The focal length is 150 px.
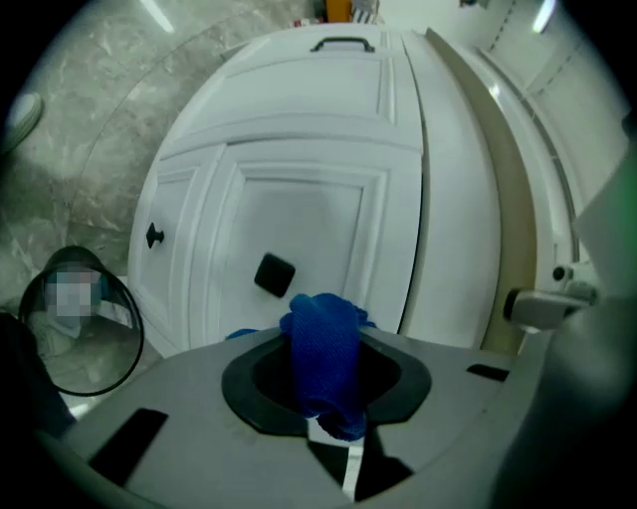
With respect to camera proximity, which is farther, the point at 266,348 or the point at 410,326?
the point at 410,326

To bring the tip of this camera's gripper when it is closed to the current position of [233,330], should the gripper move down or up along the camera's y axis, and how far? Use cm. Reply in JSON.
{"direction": "down", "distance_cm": 2.9}

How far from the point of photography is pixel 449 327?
0.329 feet

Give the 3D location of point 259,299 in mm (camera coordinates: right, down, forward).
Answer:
(-58, 44, 134)

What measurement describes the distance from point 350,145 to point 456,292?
0.164 metres

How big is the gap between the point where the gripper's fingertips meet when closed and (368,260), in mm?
56

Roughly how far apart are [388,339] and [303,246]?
0.095 meters

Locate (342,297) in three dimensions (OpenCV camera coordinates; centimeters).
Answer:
(1.9, 3.7, 12.0)

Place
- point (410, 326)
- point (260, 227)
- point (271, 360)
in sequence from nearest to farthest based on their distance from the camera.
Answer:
point (271, 360)
point (410, 326)
point (260, 227)

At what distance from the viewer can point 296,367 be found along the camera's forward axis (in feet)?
0.228

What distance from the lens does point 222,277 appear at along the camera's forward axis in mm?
141

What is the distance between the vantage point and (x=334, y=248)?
0.411ft

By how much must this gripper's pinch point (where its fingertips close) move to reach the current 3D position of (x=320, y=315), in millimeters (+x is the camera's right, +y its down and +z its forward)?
(-8, -18, -29)

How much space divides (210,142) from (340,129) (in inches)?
6.93

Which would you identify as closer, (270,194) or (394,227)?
(394,227)

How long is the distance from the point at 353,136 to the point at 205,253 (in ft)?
0.646

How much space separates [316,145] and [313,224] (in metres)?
0.079

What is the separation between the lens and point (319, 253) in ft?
0.417

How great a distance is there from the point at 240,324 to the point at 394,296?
0.149m

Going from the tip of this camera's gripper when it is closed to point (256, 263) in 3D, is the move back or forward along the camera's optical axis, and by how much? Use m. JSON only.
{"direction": "forward", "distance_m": 0.027}

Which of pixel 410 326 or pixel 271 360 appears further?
pixel 410 326

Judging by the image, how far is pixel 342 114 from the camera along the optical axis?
0.422 ft

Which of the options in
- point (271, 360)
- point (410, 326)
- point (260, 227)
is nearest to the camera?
point (271, 360)

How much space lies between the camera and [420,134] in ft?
0.377

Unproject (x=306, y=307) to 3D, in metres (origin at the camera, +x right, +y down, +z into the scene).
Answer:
(-0.008, 0.032, 0.086)

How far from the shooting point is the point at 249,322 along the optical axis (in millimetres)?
135

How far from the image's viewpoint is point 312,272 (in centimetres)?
12.8
